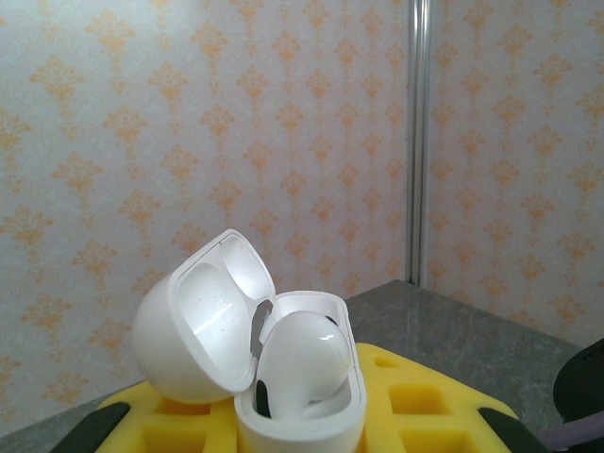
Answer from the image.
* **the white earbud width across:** 16 millimetres.
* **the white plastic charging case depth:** 58 millimetres.
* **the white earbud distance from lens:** 63 millimetres.
